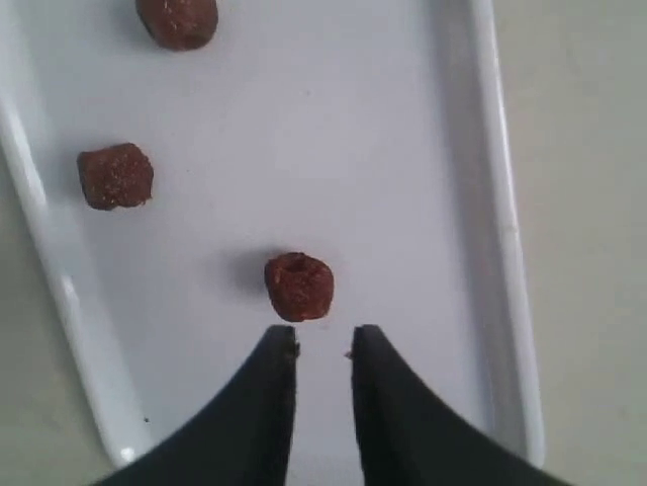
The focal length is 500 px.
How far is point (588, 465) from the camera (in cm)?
19.4
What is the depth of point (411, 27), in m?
0.168
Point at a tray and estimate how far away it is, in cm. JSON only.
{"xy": [404, 152], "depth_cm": 17.8}
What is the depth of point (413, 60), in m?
0.170
